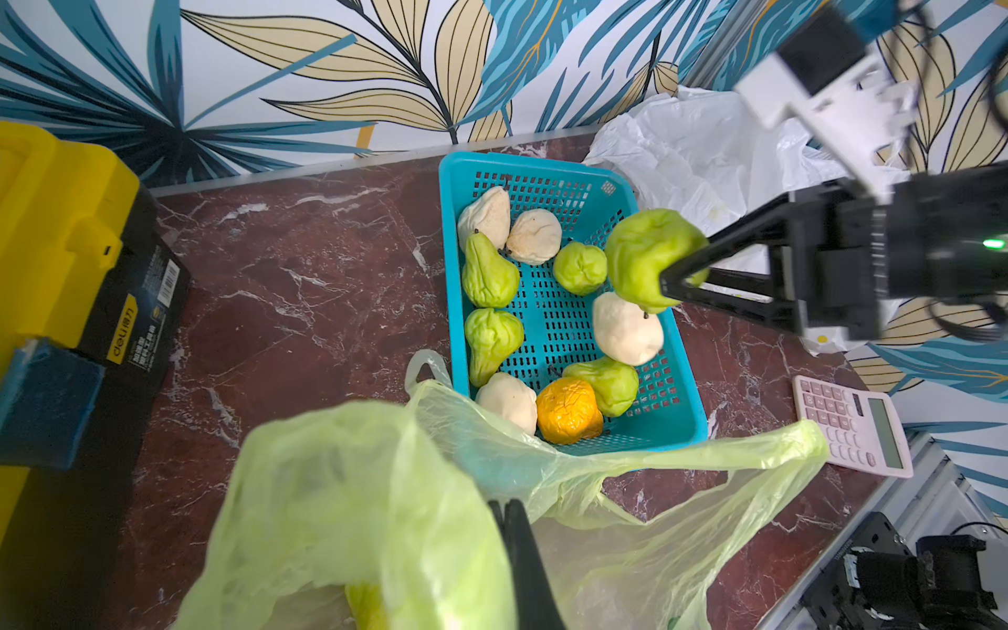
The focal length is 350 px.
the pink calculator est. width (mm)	160
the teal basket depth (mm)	465
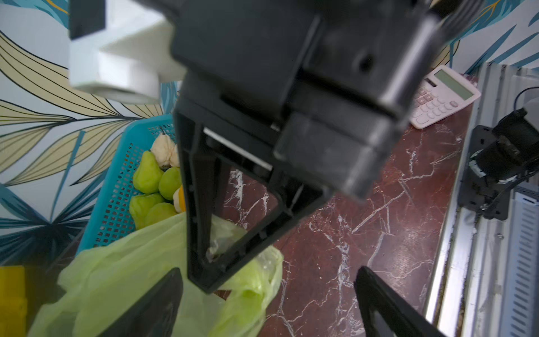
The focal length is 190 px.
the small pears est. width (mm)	55
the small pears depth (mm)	440
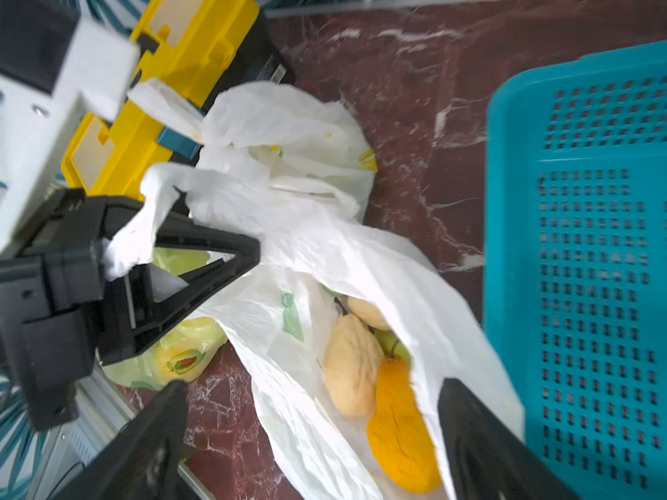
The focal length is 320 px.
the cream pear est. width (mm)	46
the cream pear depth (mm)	253
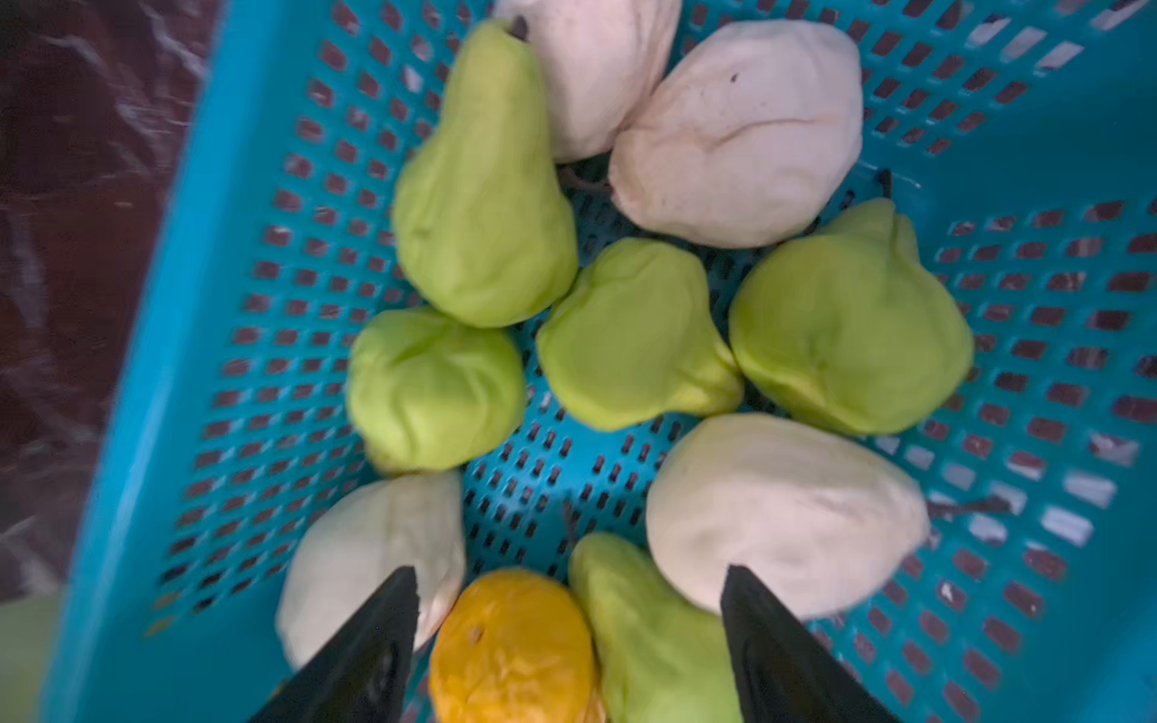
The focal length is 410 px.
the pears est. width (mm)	66
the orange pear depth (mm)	164
